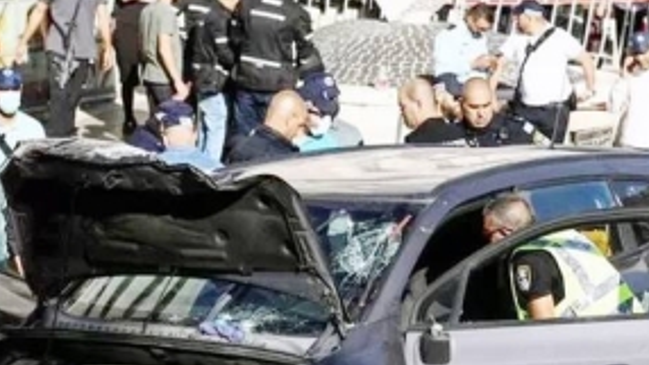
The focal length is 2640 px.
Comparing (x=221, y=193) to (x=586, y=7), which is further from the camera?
(x=586, y=7)

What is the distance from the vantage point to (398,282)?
10.3 meters

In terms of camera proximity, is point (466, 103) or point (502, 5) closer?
point (466, 103)

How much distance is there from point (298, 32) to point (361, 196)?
27.6ft

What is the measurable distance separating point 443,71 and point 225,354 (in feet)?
34.3

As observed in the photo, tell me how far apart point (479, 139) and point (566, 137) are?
5219 millimetres

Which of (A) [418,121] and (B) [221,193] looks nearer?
(B) [221,193]

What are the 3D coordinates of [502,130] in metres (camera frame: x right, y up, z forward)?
(1.00, 0.29, 14.82)

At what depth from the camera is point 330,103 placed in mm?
15034

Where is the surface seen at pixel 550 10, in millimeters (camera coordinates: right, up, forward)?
(2571, 1964, 30132)

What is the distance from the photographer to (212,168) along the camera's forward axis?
11841 mm

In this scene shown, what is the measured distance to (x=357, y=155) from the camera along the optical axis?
11959mm

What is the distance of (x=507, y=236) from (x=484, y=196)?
21cm

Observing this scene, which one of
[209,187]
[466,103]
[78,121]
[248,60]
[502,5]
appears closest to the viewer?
[209,187]

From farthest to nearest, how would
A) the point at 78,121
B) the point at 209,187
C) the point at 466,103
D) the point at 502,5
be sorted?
1. the point at 502,5
2. the point at 78,121
3. the point at 466,103
4. the point at 209,187

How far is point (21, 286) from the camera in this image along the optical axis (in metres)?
11.1

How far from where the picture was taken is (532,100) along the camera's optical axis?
18.3 m

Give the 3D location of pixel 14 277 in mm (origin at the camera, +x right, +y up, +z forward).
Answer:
(-1311, -403, 11152)

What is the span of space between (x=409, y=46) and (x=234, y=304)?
13765 mm

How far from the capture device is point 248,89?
62.8ft

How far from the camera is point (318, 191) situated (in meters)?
10.8

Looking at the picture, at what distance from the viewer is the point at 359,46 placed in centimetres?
2386

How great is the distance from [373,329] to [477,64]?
10059 mm
